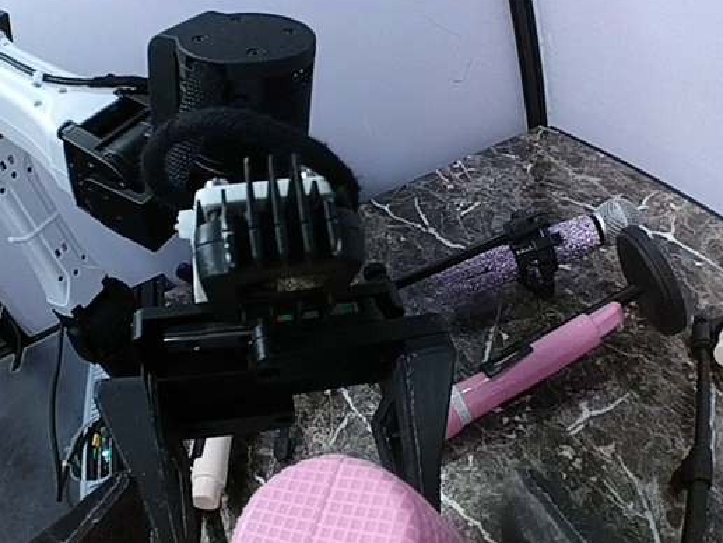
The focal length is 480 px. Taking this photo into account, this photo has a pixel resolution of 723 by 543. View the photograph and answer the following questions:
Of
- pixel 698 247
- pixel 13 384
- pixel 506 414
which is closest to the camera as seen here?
pixel 506 414

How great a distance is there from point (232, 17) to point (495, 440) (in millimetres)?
371

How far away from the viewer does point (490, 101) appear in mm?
795

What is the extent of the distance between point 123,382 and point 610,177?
68.0cm

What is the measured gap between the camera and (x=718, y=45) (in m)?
0.418

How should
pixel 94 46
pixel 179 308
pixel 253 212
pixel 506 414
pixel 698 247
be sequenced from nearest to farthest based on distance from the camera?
pixel 253 212 → pixel 179 308 → pixel 506 414 → pixel 698 247 → pixel 94 46

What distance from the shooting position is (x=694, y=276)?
452mm

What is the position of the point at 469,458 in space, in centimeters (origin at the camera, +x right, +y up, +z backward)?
(9.3, -15.9, -38.2)

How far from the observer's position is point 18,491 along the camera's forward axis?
43.6cm

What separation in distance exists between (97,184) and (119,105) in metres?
0.055

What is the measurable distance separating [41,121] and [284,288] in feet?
0.751

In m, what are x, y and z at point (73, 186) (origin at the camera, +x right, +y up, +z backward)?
(-0.169, 0.049, -0.243)

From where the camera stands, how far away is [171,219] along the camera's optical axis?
0.762ft

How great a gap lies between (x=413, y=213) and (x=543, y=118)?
14.12 inches

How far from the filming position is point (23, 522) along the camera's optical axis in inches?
15.80

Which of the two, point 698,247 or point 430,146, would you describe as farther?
point 430,146

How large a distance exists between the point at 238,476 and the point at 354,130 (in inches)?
20.95

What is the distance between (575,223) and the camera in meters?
0.463

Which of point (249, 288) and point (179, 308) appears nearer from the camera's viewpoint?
point (249, 288)

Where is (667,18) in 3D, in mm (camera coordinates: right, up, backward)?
(397, 314, -467)

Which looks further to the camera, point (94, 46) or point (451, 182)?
point (451, 182)

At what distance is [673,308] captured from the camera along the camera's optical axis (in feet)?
1.147

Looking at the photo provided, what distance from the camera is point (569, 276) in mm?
511
